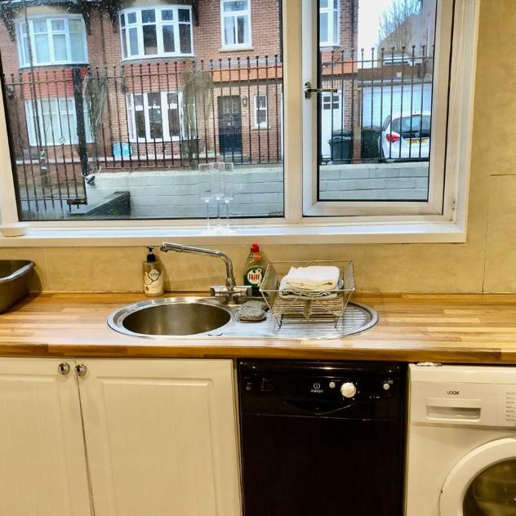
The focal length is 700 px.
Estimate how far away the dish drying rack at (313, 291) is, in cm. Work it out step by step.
Edge pixels: (260, 289), (355, 289)
Real size ≈ 29.1 cm
Size in pixels = 355 - 260 = 95 px
Depth = focal length * real size / size in pixels = 700 * 29.1 / 95 = 214.4 cm
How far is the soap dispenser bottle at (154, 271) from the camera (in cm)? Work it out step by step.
Edge pixels: (151, 246), (154, 296)
Real size ≈ 17.8 cm
Size in pixels = sqrt((154 - 151)^2 + (296 - 246)^2) = 50 px
Depth = focal length * real size / size in pixels = 700 * 17.8 / 50 = 249.2 cm
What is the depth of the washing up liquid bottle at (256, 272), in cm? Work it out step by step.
Edge pixels: (254, 243), (258, 295)
Real size ≈ 18.1 cm
Size in pixels = sqrt((258 - 254)^2 + (295 - 243)^2) = 52 px
Depth = focal length * real size / size in pixels = 700 * 18.1 / 52 = 243.7 cm
